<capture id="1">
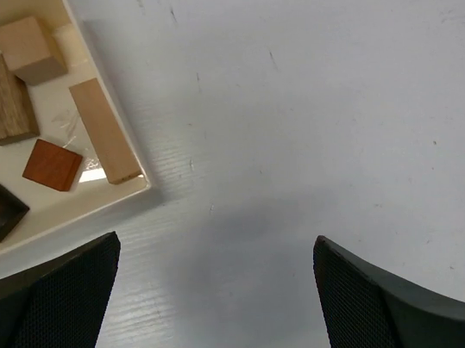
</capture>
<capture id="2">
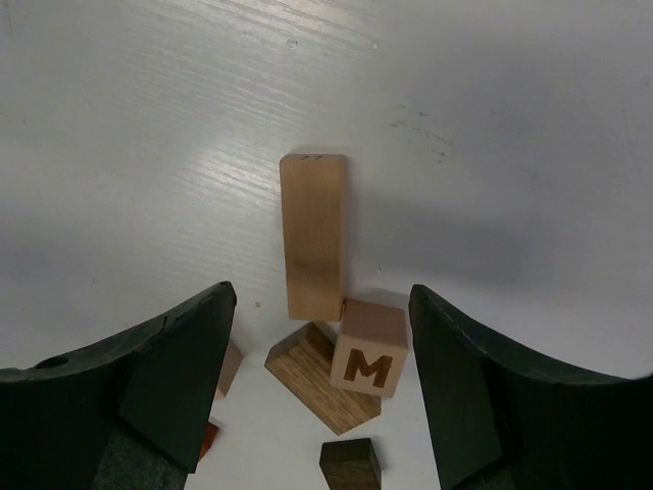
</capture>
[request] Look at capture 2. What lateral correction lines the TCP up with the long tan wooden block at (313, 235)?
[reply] The horizontal offset in the image from the tool tip to the long tan wooden block at (313, 235) is 0.4 cm to the left.
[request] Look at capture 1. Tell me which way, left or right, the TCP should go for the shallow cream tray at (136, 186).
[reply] To line up with the shallow cream tray at (136, 186), the gripper must shift left.
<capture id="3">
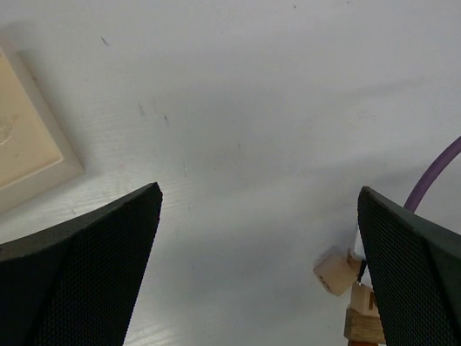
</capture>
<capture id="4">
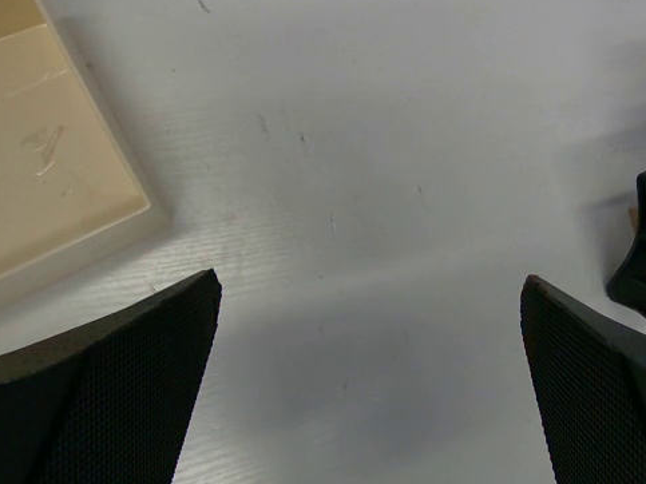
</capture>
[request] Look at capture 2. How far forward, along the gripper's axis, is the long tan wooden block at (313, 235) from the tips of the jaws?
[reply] The forward offset of the long tan wooden block at (313, 235) from the gripper's fingertips along the gripper's pointing direction is 2.8 cm.
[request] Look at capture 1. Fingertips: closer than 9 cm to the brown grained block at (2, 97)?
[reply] Nope.
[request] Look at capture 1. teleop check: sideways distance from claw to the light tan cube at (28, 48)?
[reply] The lateral move that lines the hand up with the light tan cube at (28, 48) is 13.3 cm to the left.
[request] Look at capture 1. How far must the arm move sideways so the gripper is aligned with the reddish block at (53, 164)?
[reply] To line the gripper up with the reddish block at (53, 164), it needs to move 12.2 cm to the left.
